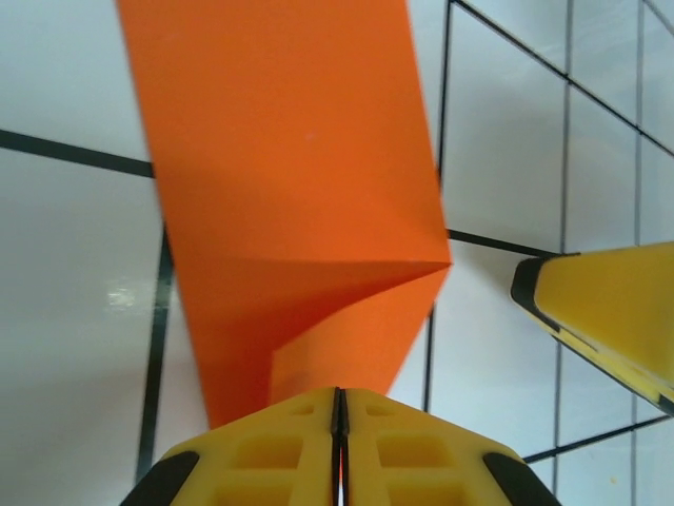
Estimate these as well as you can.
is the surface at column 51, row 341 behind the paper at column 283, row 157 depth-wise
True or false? False.
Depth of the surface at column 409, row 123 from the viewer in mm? 157
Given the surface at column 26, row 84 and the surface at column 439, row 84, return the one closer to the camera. surface at column 26, row 84
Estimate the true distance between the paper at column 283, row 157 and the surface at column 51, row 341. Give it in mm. 76
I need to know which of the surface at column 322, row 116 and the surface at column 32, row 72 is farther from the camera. surface at column 322, row 116
